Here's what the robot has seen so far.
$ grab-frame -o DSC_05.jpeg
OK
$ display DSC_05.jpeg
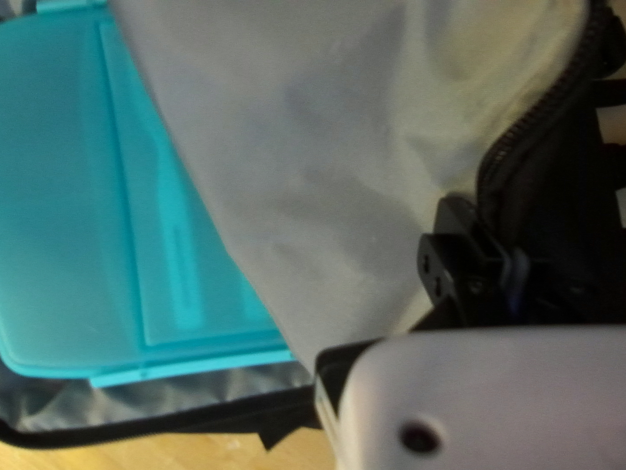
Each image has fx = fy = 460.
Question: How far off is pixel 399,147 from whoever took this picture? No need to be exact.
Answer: About 17cm.

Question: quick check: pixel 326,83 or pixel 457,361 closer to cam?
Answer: Pixel 457,361.

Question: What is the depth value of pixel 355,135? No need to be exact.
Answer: About 18cm.

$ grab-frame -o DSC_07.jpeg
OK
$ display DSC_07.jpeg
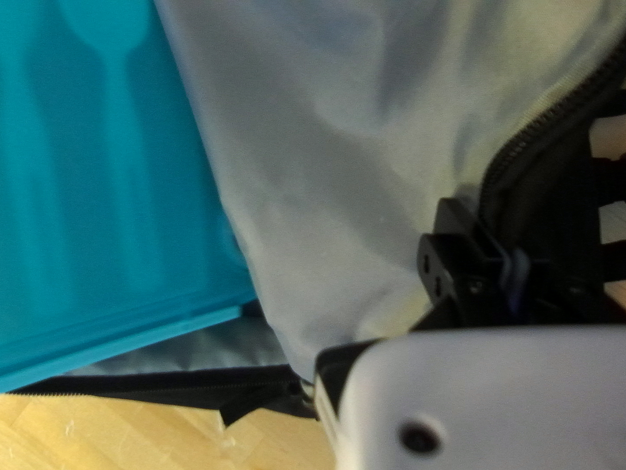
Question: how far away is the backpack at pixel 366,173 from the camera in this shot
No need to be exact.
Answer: About 19cm.

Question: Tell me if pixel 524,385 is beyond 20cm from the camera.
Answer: No.

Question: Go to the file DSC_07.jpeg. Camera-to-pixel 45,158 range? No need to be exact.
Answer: About 18cm.

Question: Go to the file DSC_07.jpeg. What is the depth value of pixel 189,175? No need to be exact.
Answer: About 21cm.

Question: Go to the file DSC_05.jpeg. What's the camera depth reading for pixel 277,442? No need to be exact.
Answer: About 30cm.

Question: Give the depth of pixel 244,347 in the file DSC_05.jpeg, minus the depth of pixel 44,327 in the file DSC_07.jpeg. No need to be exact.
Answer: 6cm.

